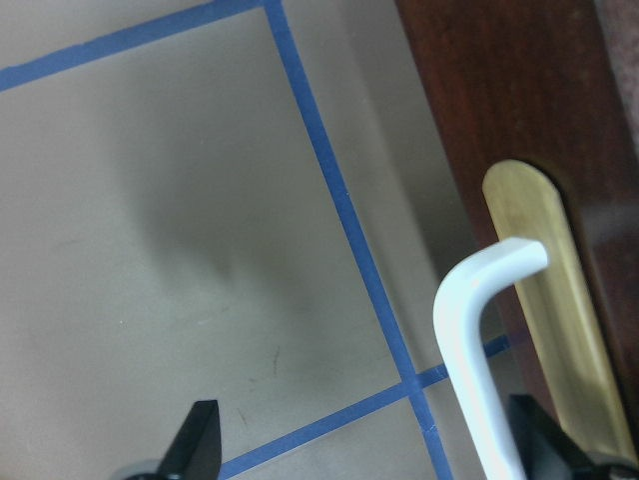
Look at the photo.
Query: If you want to line up with the handle seen at column 470, row 340, is it a left or a right move? Answer in JSON.
Result: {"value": "right"}
Query: Would you say the end effector should go up or down, in its camera view, to point directly at the handle seen at column 470, row 340? Answer in JSON.
Result: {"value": "up"}
